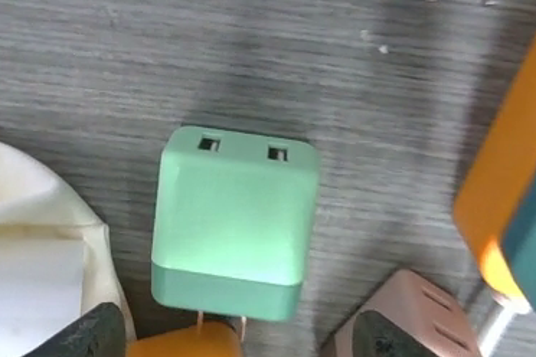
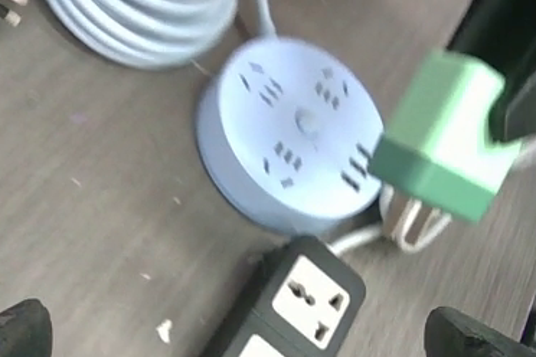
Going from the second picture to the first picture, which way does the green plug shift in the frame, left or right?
Left
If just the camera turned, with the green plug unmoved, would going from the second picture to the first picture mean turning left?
No
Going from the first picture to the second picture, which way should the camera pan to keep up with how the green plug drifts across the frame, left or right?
Right
